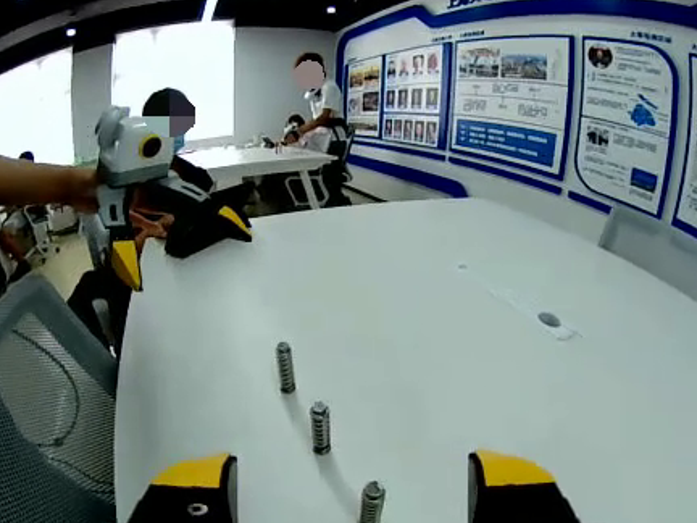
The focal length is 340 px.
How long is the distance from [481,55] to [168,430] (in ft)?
9.908

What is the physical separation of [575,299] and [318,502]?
55.8 centimetres

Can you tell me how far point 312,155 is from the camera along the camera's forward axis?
7.811 ft

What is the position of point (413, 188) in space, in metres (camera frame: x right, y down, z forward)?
(0.687, -0.788, 3.521)

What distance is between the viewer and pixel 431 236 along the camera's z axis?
2.599 ft

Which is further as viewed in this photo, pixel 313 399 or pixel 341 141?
pixel 341 141

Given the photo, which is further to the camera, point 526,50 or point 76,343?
point 526,50

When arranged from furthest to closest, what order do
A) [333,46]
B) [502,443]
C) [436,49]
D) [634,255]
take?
[333,46] > [436,49] > [634,255] > [502,443]

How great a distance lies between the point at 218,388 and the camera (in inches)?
12.93

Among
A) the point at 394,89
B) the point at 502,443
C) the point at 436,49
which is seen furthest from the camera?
the point at 394,89

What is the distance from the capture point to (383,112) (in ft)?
12.280

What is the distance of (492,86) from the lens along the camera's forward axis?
228.2 centimetres

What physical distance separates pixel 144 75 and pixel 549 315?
494.6 centimetres

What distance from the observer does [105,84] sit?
318.7 centimetres

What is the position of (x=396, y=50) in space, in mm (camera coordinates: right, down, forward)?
(507, -2358, 3243)

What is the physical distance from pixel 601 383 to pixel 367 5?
468.9 cm

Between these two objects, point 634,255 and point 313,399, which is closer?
point 313,399

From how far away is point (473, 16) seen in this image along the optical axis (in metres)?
2.200

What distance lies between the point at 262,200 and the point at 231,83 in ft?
7.874

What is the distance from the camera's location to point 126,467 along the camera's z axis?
21.7 centimetres

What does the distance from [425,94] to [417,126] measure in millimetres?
362

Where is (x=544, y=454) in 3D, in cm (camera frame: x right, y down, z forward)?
(18.7, 17.7, 24.5)

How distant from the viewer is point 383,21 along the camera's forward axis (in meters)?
3.308
